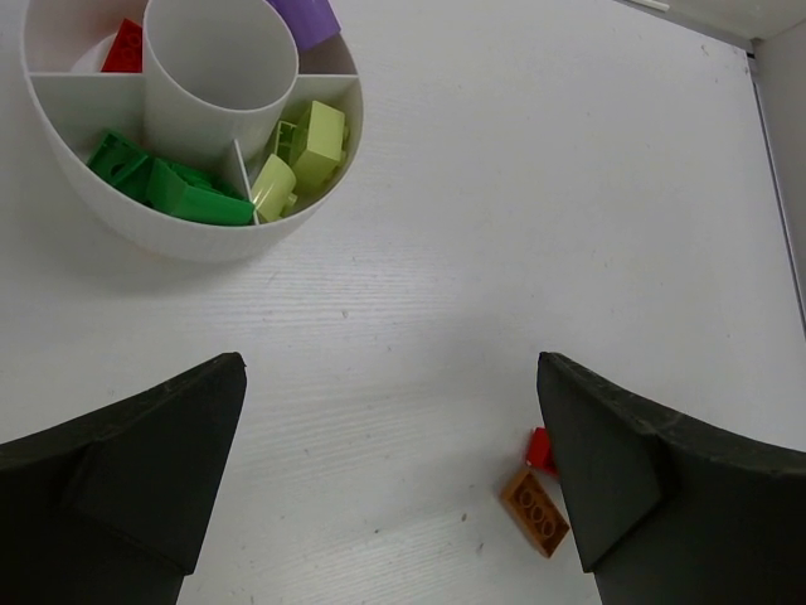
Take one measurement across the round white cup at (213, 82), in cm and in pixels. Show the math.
Real span ≈ 6.2 cm
Edges: (145, 82), (295, 82)
Span in the image = 295 − 145 = 150 px
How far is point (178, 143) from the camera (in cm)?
23.1
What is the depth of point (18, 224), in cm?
26.0
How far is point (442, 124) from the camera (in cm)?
40.7
